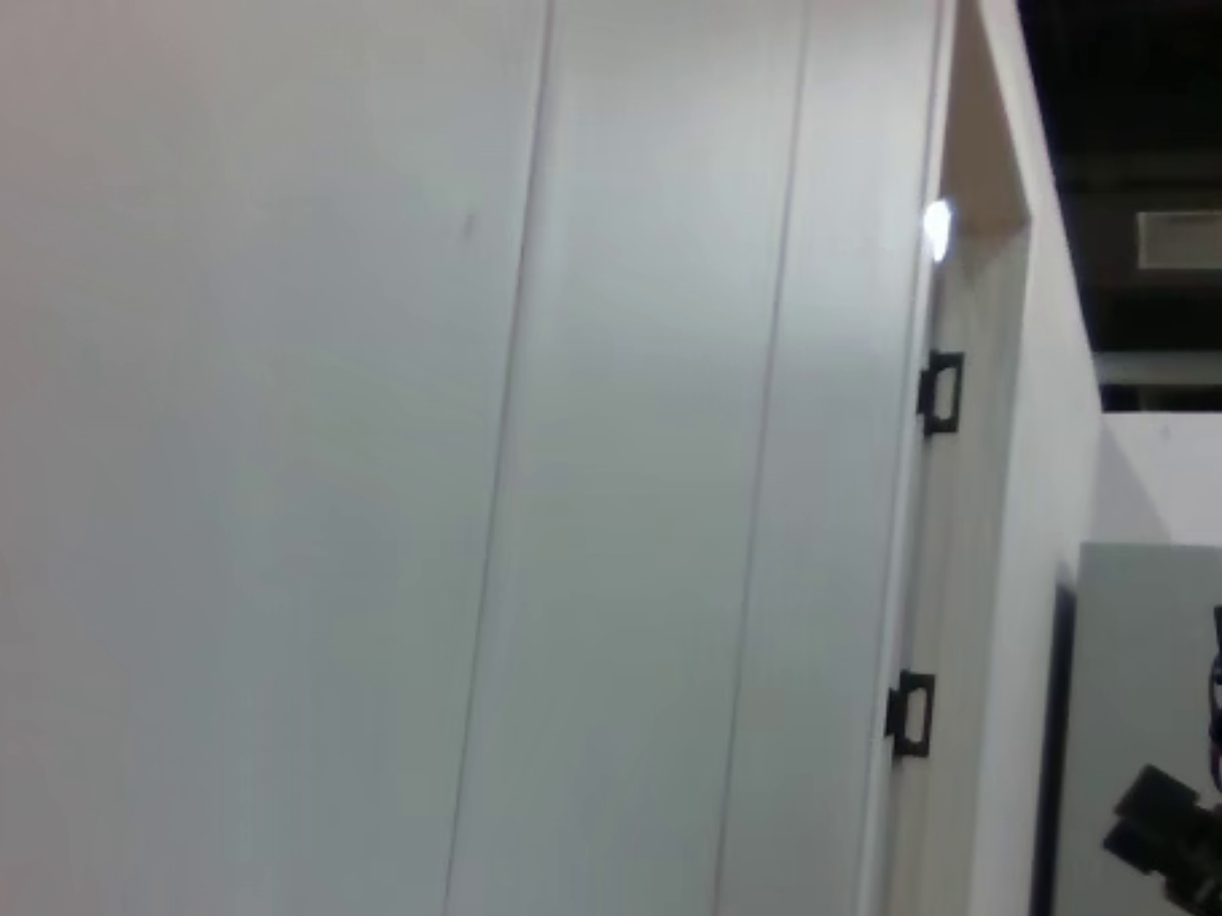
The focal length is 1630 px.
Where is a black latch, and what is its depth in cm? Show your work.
Position in the image: (917, 683)
Edges: (907, 756), (913, 673)
Apparent size = √((913 - 907)² + (756 - 673)²) = 83 px
Real size ≈ 12.9 cm
Distance from the camera = focal length × real size / apparent size = 1630 × 12.9 / 83 = 253.3 cm
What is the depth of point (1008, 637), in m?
2.627
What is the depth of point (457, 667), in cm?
68.7
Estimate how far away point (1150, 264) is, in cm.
420.2
